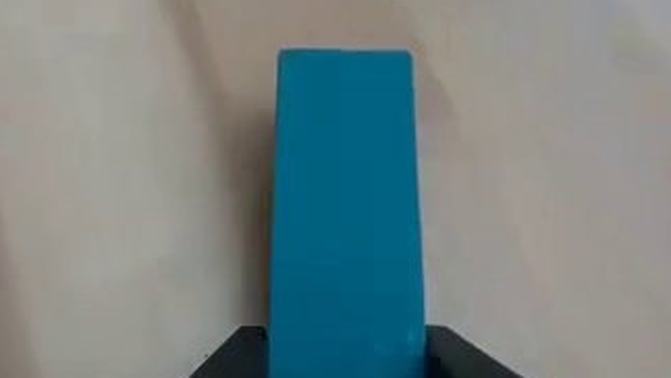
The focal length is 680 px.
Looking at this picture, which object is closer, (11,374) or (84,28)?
(11,374)

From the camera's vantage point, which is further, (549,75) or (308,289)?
(549,75)

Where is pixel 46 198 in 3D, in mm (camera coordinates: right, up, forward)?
(-50, -2, 114)

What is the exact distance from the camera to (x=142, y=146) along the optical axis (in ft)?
0.406

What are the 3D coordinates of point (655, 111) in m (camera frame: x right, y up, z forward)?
(0.074, 0.018, 0.165)

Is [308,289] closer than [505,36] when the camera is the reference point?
Yes

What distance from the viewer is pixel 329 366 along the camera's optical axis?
9.5 cm

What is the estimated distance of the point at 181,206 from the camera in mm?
120

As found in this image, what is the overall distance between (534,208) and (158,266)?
0.077 m

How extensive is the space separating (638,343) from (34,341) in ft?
0.365

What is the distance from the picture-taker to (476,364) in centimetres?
8.9

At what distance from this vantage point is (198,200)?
12.2cm

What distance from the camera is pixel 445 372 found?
8.7cm

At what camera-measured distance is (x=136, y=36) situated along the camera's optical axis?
13.4cm

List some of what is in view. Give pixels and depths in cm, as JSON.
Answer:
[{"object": "teal-blue bar block", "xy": [345, 264], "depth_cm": 10.2}]

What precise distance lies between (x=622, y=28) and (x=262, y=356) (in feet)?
0.428

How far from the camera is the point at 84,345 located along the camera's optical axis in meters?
0.105
